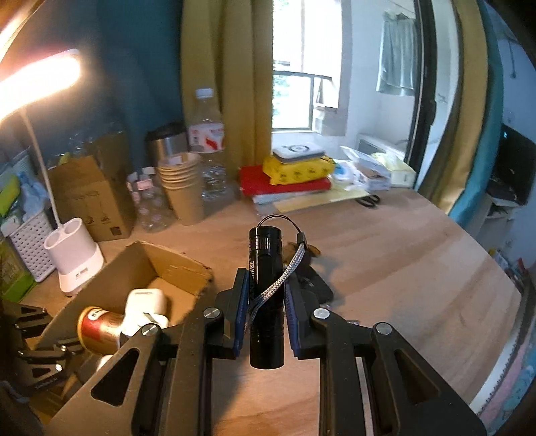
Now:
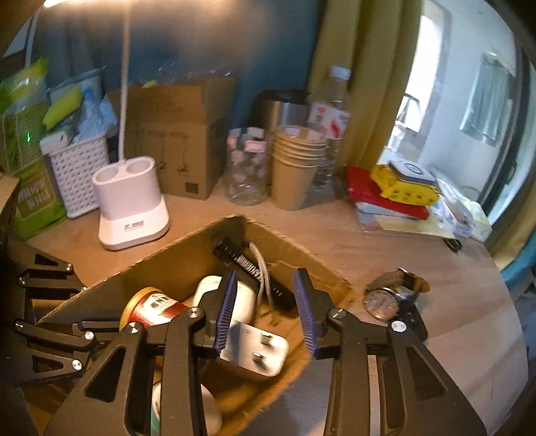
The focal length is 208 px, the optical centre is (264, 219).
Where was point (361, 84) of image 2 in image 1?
[229, 93]
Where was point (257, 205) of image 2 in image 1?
[168, 228]
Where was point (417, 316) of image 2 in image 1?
[317, 279]
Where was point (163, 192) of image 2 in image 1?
[97, 241]
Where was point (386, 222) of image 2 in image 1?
[287, 205]
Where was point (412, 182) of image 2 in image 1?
[297, 162]
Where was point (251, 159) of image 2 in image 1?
[146, 195]
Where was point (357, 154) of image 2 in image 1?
[248, 155]
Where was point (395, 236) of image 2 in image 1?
[296, 214]
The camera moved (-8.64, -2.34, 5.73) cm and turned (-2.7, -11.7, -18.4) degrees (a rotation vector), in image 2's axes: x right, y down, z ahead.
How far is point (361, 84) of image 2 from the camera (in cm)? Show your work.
Same point in image 1: (229, 93)
Lens distortion: too large to triangulate
Depth by eye ≈ 27.6 cm
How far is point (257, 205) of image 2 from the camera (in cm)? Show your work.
Same point in image 1: (168, 228)
Lens distortion: too large to triangulate
Depth by eye ≈ 31.8 cm
